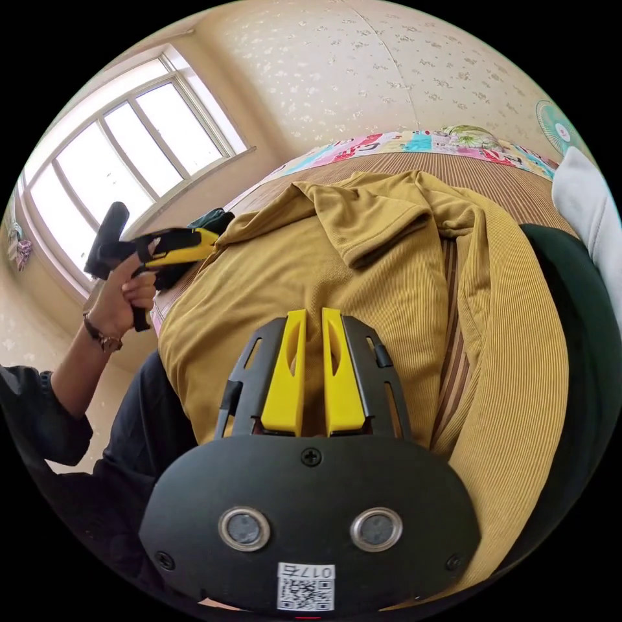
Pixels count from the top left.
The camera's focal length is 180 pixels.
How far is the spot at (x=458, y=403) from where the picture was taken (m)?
0.085 m
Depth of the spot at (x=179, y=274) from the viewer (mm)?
437 mm
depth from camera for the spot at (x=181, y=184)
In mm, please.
951 mm
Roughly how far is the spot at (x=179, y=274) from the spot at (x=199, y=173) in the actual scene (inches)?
48.7 in
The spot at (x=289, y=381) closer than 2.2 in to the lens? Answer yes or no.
No
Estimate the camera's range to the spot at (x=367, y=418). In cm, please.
6.1 cm
